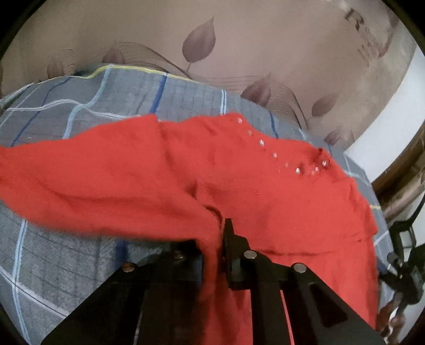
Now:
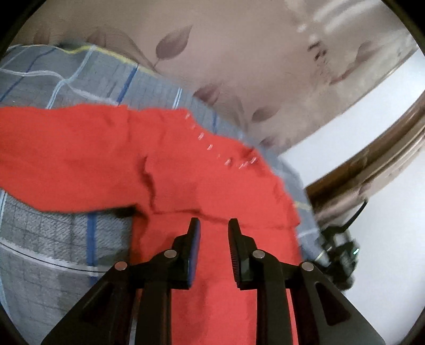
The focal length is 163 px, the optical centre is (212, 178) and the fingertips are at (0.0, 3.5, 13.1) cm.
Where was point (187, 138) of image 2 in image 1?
[246, 148]
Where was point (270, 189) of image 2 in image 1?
[346, 195]
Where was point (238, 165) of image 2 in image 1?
[310, 172]
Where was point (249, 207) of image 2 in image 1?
[325, 221]
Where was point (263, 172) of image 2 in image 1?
[337, 175]
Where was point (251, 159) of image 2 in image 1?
[322, 163]
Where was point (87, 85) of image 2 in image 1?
[111, 105]
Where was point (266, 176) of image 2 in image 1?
[340, 181]
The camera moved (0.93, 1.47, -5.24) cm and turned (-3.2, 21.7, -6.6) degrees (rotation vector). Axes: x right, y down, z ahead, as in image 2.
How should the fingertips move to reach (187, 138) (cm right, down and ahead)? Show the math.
Same point in image 1: (246, 148)
Lens distortion: small
With the camera's turn undone = (246, 148) rotated by (3.2, -21.7, 6.6) degrees = (187, 139)
Shift in y = 139 - 138 = 1 px, too small to triangulate
Depth: about 23.8 cm
Right of the camera: about -3.7 cm
Down from the camera: about -6.0 cm
Offset = (right, down, depth) - fingertips = (-3.7, -6.0, 23.8) - (0.0, 3.5, 13.1) = (-3.7, -9.5, 10.7) cm
Would closing now pinch that exact spot? no
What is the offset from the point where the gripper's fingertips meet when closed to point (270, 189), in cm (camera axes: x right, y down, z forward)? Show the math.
Same point in image 1: (346, 195)
Lens distortion: too large to triangulate
Depth: about 34.6 cm
Right of the camera: about 13.0 cm
Down from the camera: about 2.3 cm
Offset = (right, down, depth) - fingertips = (13.0, 2.3, 34.6) - (0.0, 3.5, 13.1) = (13.0, -1.2, 21.5) cm
Would closing now pinch that exact spot? no
